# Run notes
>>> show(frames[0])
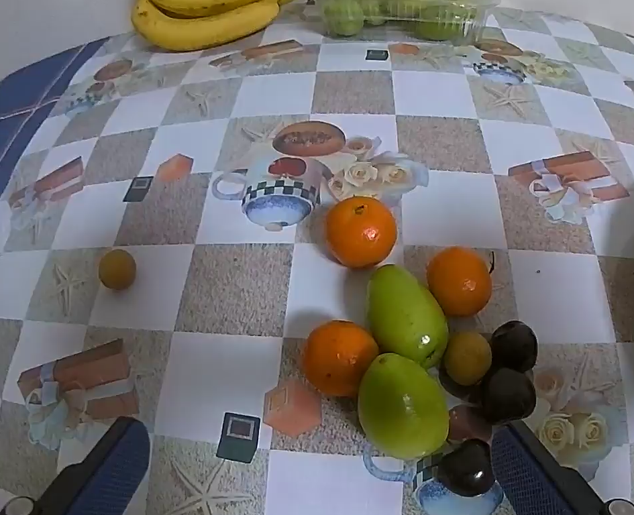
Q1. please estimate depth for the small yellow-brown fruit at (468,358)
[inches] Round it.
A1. 7

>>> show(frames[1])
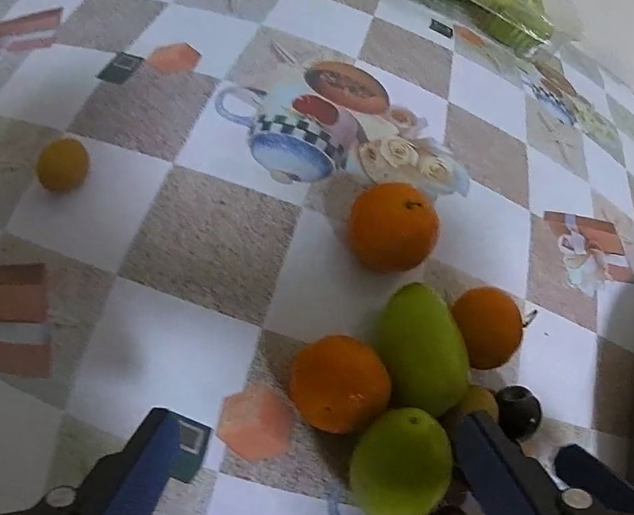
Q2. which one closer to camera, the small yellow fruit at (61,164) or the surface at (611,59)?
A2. small yellow fruit at (61,164)

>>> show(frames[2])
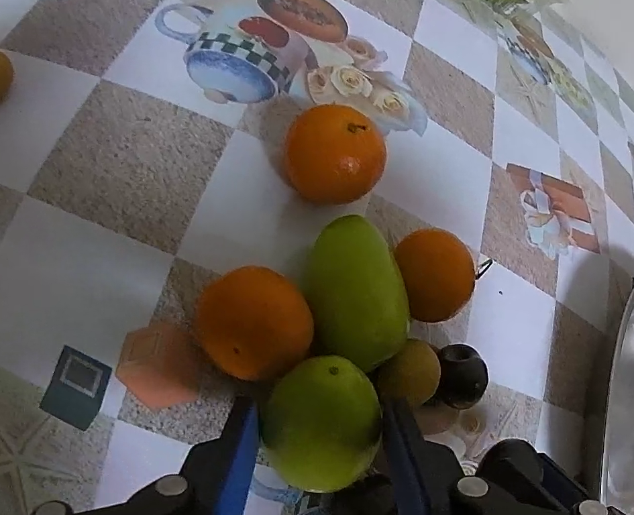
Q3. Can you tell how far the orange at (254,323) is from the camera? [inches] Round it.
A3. 5

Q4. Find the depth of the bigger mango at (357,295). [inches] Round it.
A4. 5

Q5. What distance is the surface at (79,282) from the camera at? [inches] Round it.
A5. 5

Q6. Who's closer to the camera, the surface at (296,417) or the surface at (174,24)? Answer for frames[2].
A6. surface at (296,417)

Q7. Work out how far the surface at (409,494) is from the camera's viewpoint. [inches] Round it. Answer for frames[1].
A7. 5

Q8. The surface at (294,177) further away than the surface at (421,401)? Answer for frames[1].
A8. yes

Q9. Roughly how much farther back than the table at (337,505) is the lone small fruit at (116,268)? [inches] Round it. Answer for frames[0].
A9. 3

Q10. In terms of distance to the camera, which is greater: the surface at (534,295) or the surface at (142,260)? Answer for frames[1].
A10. surface at (534,295)

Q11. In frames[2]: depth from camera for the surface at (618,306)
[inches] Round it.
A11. 10

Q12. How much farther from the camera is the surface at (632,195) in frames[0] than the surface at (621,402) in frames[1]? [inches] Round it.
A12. 2

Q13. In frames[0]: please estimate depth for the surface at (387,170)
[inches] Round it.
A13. 11

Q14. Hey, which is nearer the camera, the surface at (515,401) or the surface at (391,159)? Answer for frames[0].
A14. surface at (515,401)

